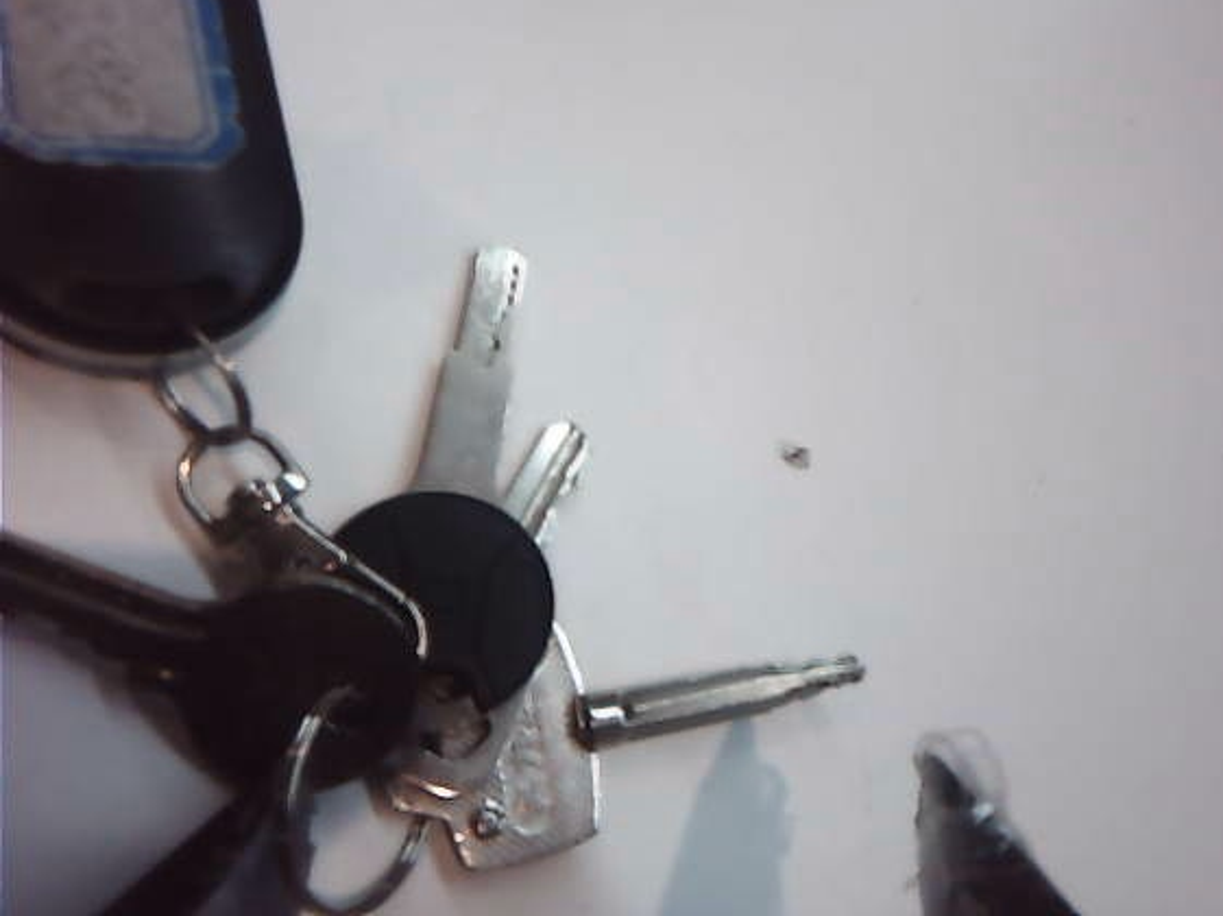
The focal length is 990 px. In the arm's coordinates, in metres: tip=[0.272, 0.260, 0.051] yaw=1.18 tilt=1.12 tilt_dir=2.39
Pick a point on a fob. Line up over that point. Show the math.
Fob: pixel (118, 110)
Going straight down, the gripper lands at: (500, 789)
Gap right in the picture ≈ -0.057 m
Gap up in the picture ≈ 0.062 m
Picture right, in the arm's axes = (cos(yaw), sin(yaw)) = (cos(1.18), sin(1.18)) = (0.381, 0.925)
Picture up, in the arm's axes = (-sin(yaw), cos(yaw)) = (-0.925, 0.381)
Move = gap right × picture right + gap up × picture up = -0.057 × (0.381, 0.925) + 0.062 × (-0.925, 0.381) = (-0.079, -0.029) m
Goal = tip + move = (0.272, 0.260) + (-0.079, -0.029) = (0.193, 0.231) m
Length of the move = √((-0.079)² + (-0.029)²) = 0.084 m
Lined up before moving (within 0.02 m)? 0.084 ≥ 0.02, so no
